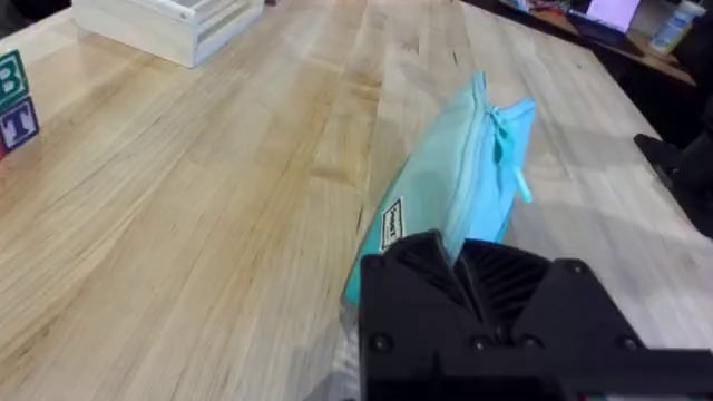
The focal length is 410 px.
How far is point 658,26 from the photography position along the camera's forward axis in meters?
1.697

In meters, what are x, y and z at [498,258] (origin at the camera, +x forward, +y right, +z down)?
(0.157, 0.056, 0.021)

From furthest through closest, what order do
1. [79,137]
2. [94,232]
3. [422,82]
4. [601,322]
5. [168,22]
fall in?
[422,82]
[168,22]
[79,137]
[94,232]
[601,322]

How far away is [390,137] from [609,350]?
0.307 meters

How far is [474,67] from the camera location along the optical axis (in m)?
0.603

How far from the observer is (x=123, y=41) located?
0.377m

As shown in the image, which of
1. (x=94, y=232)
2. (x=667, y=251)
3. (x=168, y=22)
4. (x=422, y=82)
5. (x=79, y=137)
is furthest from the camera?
(x=422, y=82)

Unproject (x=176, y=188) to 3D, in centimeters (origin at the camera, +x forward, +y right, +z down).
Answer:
(27.6, -12.0, -1.1)

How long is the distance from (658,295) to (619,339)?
0.997 feet

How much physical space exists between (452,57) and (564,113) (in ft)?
0.590

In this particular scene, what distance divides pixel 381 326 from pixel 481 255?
6.5cm

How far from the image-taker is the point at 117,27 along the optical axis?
369 mm

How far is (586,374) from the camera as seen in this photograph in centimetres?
9.4

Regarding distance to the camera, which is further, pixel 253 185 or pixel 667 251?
pixel 667 251

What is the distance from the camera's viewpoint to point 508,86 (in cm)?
59.2

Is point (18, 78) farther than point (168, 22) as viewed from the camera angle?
No

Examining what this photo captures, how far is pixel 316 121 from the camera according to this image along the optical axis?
1.239 ft

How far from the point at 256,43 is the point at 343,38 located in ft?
0.427

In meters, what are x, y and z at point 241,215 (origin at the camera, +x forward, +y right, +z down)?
(0.275, -0.076, 0.007)

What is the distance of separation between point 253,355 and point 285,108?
237mm

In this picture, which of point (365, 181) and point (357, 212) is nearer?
point (357, 212)

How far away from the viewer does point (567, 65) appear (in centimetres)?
74.9

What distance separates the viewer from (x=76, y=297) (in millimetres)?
208
